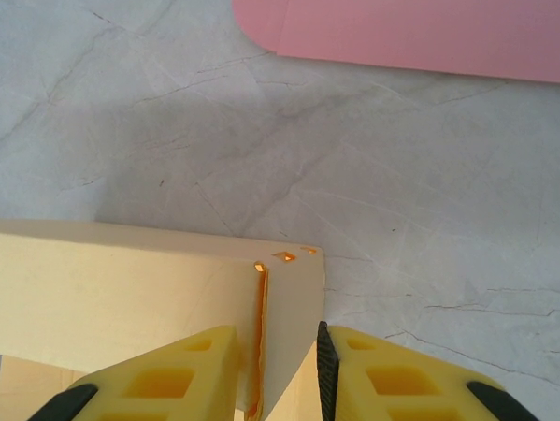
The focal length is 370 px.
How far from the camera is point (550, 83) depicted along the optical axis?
165 mm

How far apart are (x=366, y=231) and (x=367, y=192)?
0.020 metres

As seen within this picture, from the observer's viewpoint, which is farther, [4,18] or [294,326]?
[4,18]

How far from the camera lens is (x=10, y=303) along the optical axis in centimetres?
12.1

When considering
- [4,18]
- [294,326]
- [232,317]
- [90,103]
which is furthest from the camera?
[4,18]

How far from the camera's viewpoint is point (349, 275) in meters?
0.185

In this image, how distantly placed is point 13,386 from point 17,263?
148mm

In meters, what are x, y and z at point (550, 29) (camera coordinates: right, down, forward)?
(0.122, -0.082, 0.165)

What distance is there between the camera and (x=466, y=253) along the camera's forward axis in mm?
170

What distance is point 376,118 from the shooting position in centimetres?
18.6

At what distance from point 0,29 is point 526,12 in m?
0.346

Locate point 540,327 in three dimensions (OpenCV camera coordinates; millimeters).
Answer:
(113, 51, 159)

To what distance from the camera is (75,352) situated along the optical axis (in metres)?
0.112

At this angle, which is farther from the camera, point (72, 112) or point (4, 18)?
point (4, 18)

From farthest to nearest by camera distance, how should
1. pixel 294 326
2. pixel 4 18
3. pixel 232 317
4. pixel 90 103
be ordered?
1. pixel 4 18
2. pixel 90 103
3. pixel 294 326
4. pixel 232 317

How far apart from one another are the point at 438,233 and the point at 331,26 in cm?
12.0

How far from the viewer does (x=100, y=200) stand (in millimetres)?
233

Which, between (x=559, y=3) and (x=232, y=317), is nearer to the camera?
(x=232, y=317)

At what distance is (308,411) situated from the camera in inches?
7.13

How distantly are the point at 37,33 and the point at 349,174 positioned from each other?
0.819 feet

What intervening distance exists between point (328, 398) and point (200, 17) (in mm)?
221

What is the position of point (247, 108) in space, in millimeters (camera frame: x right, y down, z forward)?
(-19, -58, 207)

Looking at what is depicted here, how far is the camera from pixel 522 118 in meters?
0.167
